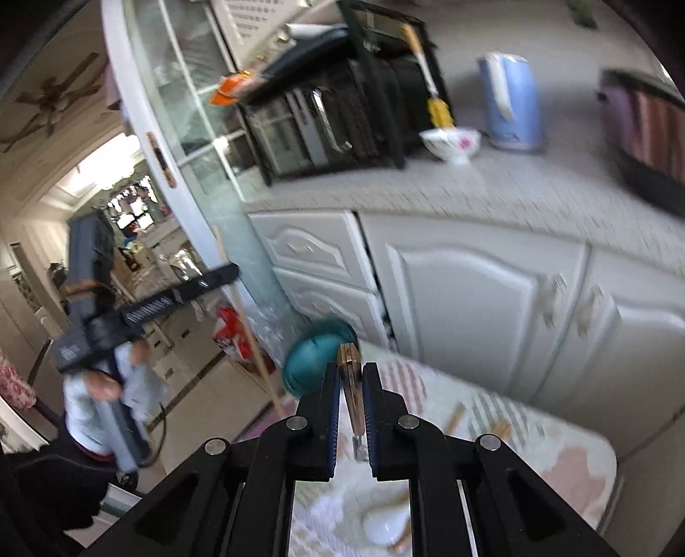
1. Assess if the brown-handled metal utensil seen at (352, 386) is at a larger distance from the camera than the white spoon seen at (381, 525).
no
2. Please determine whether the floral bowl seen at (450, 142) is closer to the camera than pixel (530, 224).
no
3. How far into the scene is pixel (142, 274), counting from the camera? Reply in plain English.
From the viewpoint of this photo, pixel (142, 274) is 192.6 cm away.
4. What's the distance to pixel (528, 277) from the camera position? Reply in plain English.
The z-distance from the camera to pixel (528, 277) is 35.9 cm.
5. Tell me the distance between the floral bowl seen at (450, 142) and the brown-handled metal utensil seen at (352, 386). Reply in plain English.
The segment joining the floral bowl seen at (450, 142) and the brown-handled metal utensil seen at (352, 386) has a length of 47.8 cm.
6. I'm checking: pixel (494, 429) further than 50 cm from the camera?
no
